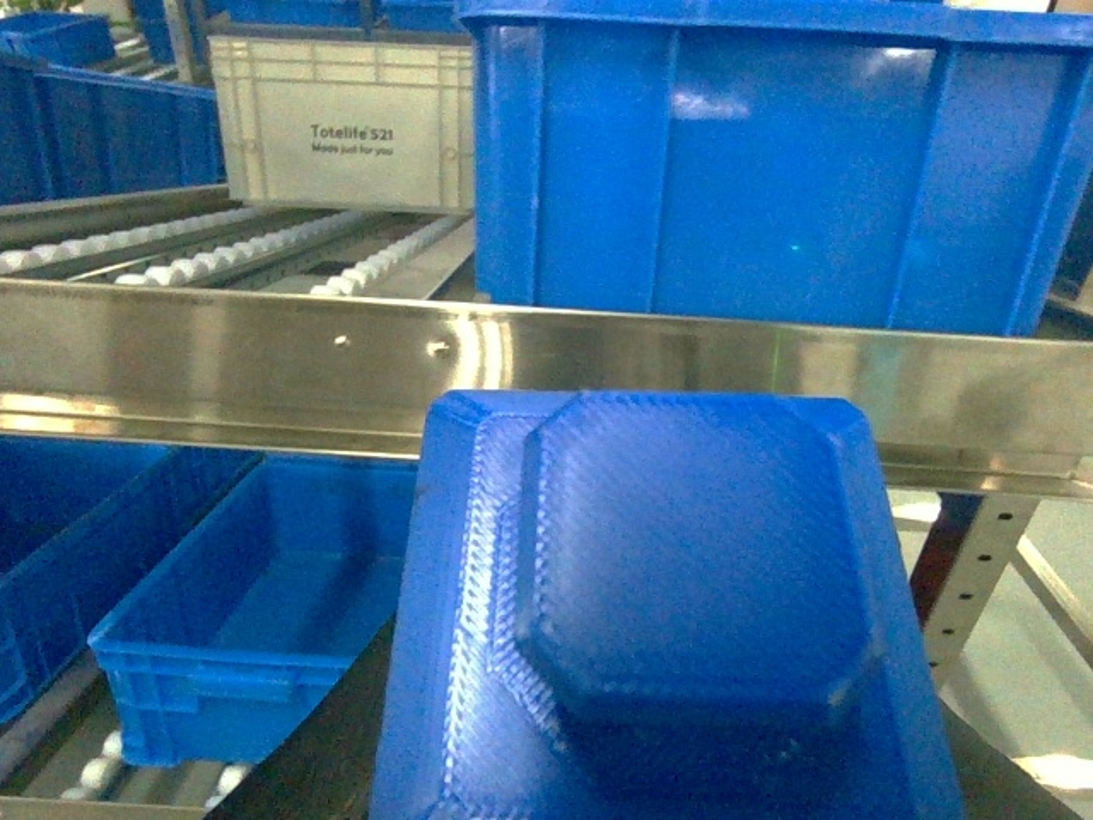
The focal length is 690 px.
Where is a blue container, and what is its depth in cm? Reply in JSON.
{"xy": [783, 161], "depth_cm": 35.7}
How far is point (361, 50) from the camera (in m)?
0.901
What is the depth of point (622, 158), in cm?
36.0
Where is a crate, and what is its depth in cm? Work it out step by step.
Position in the image: (328, 123)
Endpoints: (338, 205), (344, 41)
Apparent span = sqrt((344 - 338)**2 + (205 - 41)**2) = 164 px
True span ~ 21.7 cm
Depth = focal length * true span / apparent span = 690 * 21.7 / 164 = 91.3 cm
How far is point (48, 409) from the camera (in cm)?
41.8
